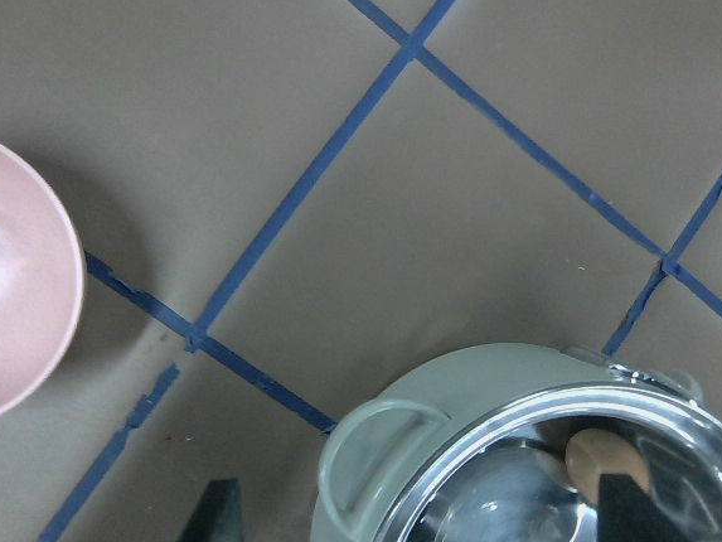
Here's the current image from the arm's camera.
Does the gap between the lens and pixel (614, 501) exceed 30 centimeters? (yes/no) No.
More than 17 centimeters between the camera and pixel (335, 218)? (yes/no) Yes.
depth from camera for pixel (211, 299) Close to 38.0 centimeters.
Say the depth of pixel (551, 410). Depth: 28.6 centimeters.
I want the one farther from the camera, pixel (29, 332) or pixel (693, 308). Pixel (693, 308), it's more distant.
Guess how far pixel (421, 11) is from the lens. The camera is 40.1 centimeters from pixel (421, 11).
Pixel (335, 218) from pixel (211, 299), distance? Around 9.8 centimeters.
